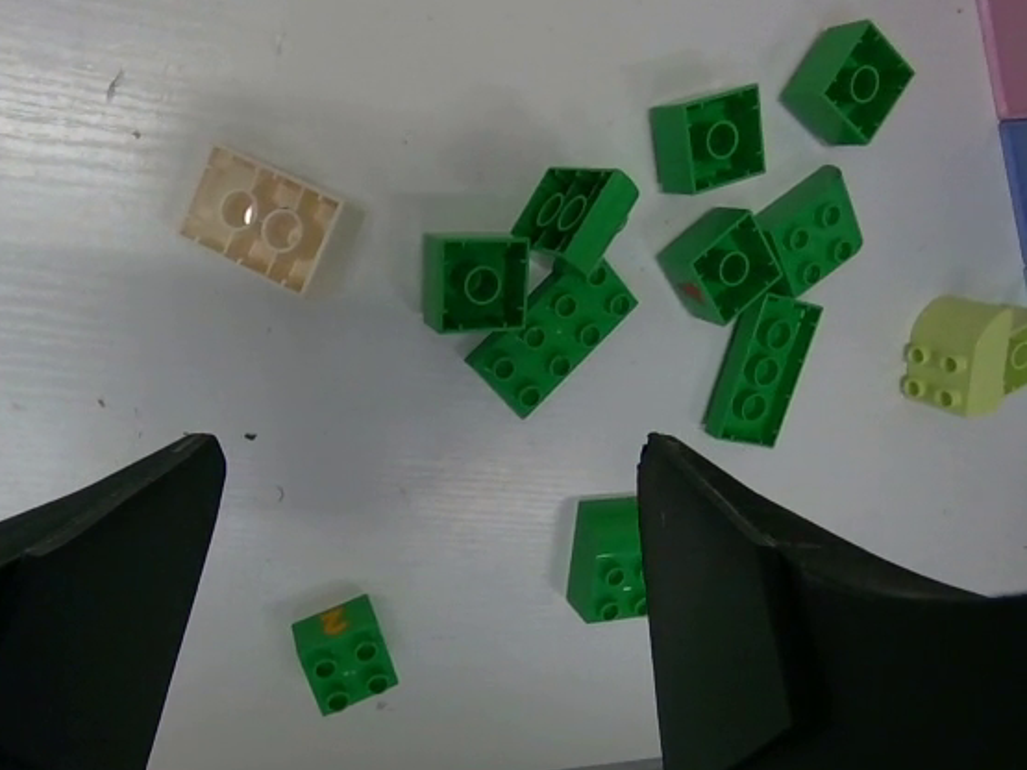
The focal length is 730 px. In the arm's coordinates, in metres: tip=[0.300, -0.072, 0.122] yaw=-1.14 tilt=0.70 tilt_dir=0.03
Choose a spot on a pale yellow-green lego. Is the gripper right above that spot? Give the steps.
Pale yellow-green lego: pixel (955, 354)
Spot straight below the gripper: (316, 348)
Error right in the picture ≈ 0.277 m
Error up in the picture ≈ -0.014 m
Picture right, in the arm's axes = (cos(yaw), sin(yaw)) = (cos(-1.14), sin(-1.14)) = (0.418, -0.909)
Picture up, in the arm's axes = (-sin(yaw), cos(yaw)) = (0.909, 0.418)
Move = error right × picture right + error up × picture up = 0.277 × (0.418, -0.909) + (-0.014) × (0.909, 0.418) = (0.103, -0.258) m
Goal = tip + move = (0.300, -0.072) + (0.103, -0.258) = (0.403, -0.330) m
Length of the move = √(0.103² + (-0.258)²) = 0.278 m
Lined up (within 0.02 m)? 0.278 ≥ 0.02, so no
